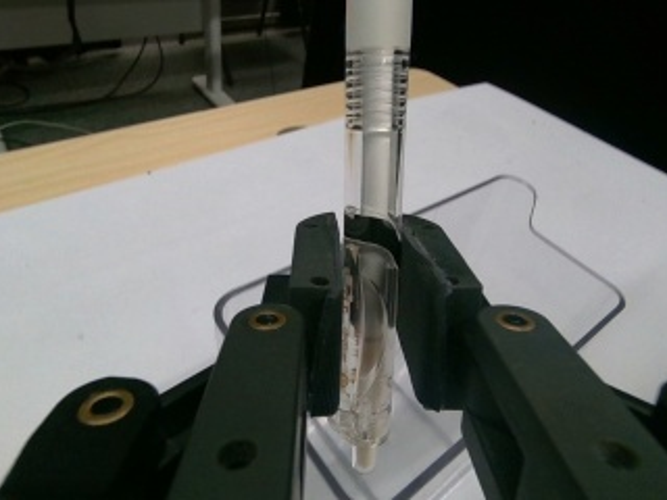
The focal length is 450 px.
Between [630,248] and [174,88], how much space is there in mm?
1703

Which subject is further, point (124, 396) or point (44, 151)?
point (44, 151)

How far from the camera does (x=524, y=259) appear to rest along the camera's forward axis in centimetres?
30.0

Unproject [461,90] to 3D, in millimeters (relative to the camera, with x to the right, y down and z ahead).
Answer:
(139, -173, 488)

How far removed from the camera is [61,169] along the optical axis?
328 millimetres

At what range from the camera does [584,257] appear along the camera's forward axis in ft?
1.021

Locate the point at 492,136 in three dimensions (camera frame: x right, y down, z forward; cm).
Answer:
(14.9, -10.6, 42.2)

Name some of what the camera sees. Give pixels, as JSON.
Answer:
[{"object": "clear tube", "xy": [372, 165]}]

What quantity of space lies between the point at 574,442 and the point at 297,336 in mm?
39

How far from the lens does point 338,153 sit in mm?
359

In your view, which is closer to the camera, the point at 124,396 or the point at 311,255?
the point at 124,396

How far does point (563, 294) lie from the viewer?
11.03 inches

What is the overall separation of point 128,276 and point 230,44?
2.082m

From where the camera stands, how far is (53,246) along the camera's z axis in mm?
248

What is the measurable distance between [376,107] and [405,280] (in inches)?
1.42

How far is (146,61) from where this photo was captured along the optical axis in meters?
1.814

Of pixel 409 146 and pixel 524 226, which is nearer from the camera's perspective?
pixel 524 226

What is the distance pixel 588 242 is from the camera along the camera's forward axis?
0.324m
